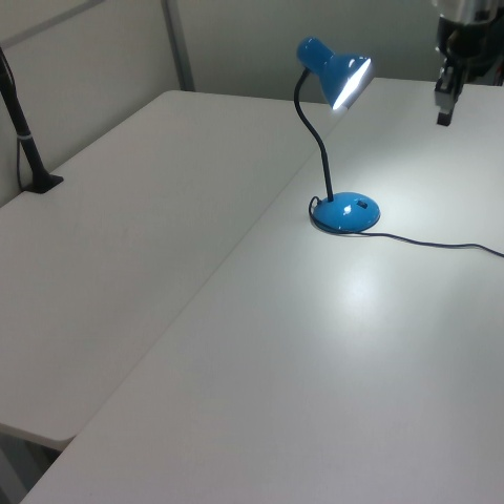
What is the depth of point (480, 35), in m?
0.946
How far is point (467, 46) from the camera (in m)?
0.951
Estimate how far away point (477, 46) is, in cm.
95.6
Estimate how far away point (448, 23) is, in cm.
95.4
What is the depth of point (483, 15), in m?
0.912
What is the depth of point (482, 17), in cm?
91.5
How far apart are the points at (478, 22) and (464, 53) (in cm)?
5.0
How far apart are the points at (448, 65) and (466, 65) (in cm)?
5.1
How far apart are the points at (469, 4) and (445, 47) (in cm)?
7.6
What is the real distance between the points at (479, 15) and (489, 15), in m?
0.019
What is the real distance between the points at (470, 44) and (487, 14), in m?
0.049
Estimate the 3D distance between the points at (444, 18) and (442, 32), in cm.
2.6
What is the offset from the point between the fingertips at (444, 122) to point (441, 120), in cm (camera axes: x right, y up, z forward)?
-0.8, 0.0, -1.6
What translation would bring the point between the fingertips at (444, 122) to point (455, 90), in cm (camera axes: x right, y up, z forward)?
0.7, 3.8, -5.9
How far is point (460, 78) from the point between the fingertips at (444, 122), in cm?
9.4
